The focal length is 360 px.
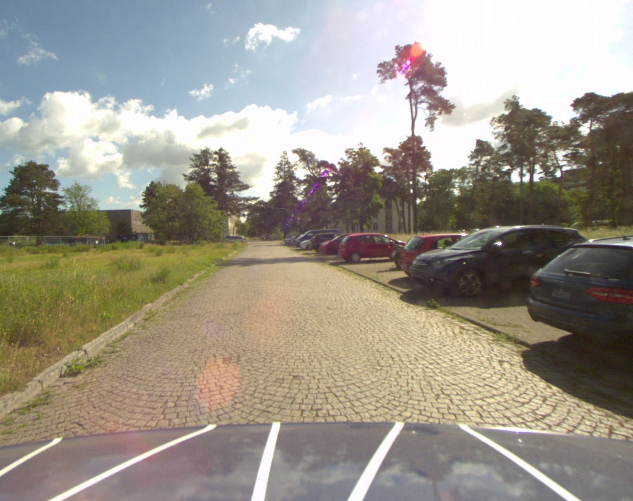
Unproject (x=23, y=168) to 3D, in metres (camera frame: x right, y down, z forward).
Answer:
(-62.45, -17.44, 70.40)

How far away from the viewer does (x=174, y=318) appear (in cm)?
747

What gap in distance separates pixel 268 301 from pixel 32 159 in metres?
90.4

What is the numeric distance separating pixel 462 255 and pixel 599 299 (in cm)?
482

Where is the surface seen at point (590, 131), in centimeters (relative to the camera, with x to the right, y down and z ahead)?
(3761, -1662, 5480)

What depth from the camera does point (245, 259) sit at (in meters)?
23.5

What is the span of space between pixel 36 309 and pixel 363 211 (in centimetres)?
6853

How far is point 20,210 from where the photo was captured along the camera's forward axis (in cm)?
6724

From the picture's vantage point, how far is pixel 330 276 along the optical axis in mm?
13419

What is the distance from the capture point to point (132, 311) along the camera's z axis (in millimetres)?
7529

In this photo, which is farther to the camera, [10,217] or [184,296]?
[10,217]

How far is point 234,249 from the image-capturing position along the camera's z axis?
34701 millimetres

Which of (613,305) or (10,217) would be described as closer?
(613,305)

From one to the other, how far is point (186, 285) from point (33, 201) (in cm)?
8310

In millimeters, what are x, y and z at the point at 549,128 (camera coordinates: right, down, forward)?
(33681, -17909, 57257)

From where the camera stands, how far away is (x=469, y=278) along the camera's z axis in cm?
867

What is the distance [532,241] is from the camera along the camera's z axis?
9.03 m

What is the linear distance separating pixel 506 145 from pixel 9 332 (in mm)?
62358

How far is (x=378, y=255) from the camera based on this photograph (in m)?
19.1

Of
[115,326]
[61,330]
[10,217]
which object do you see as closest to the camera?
[61,330]

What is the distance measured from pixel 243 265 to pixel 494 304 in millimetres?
13019

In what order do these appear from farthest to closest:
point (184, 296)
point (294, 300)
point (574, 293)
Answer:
1. point (184, 296)
2. point (294, 300)
3. point (574, 293)

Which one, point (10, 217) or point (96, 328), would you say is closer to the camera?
point (96, 328)
